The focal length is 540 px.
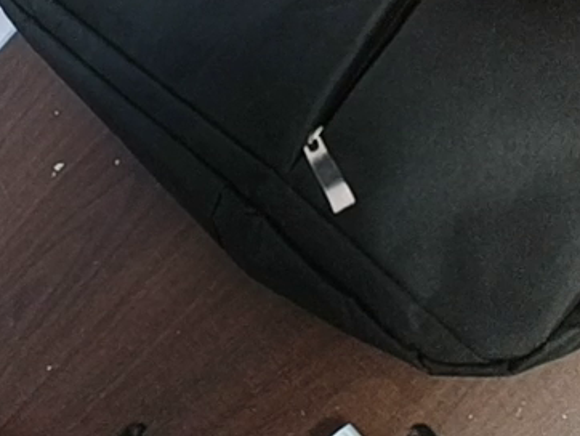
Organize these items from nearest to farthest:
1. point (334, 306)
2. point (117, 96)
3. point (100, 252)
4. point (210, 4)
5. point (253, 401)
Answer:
point (334, 306), point (210, 4), point (117, 96), point (253, 401), point (100, 252)

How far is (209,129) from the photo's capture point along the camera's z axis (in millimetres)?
212

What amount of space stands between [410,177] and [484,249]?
35 millimetres

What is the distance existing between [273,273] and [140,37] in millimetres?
124

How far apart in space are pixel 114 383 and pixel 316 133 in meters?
0.20

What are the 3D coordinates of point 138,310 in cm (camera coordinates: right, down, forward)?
(-8.9, 5.5, 30.9)

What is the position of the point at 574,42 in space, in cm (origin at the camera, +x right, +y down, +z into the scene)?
(10.4, -6.1, 17.0)

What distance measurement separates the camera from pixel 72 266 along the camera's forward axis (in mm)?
335

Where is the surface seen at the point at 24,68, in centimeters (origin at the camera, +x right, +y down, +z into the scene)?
(-23.0, -12.7, 41.5)

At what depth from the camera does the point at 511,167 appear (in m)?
0.17

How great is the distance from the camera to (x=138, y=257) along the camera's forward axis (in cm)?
31.9

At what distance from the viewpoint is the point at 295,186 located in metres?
0.19

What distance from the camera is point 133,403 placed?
29.4 centimetres

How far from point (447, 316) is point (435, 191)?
0.04 meters

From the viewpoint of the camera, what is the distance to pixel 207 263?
0.30 m

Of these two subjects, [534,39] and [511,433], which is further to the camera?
[511,433]

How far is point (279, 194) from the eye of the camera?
0.20 metres

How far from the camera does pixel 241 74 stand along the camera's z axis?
0.21 metres

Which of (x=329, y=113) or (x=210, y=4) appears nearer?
(x=329, y=113)

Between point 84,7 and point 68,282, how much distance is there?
17.7cm

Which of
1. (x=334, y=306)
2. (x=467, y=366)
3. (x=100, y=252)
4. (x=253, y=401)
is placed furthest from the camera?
(x=100, y=252)

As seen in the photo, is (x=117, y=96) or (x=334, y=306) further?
(x=117, y=96)

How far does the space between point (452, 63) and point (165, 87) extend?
12.1cm
